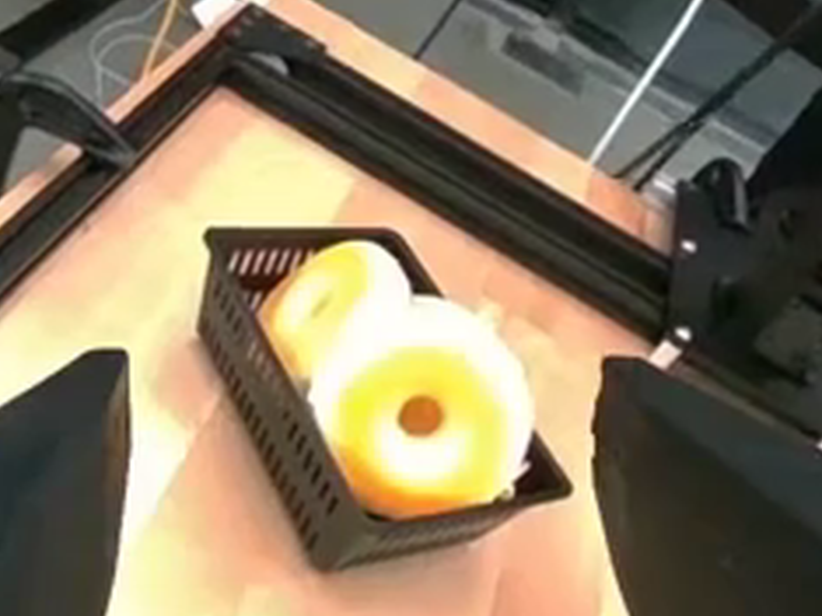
Give me the range from the camera to the yellow-orange pastry at <424, 407>.

44.1cm

How much is the width of the yellow-orange pastry at <424, 407>?

8.0cm

depth from camera for the basket at <348, 537>

42.9cm

